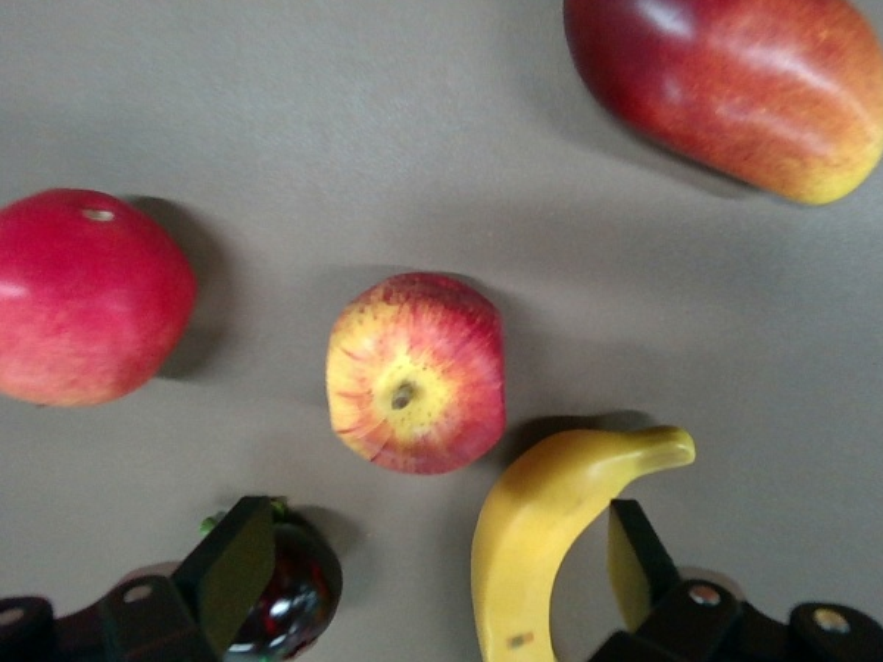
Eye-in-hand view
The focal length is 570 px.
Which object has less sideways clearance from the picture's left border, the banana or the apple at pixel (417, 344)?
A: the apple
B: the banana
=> A
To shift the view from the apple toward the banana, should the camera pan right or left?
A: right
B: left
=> A
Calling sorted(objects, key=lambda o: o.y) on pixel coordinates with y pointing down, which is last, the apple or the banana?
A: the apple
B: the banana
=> B
